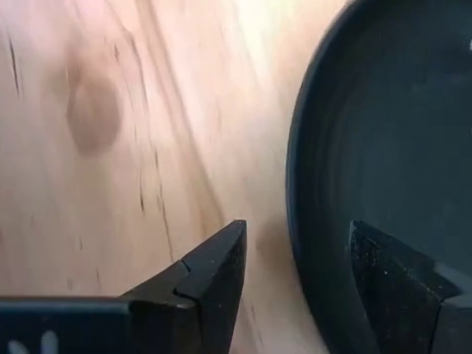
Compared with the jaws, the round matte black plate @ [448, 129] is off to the right.
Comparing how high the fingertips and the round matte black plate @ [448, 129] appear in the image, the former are lower.
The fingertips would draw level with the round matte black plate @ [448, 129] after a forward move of 4.1 cm.
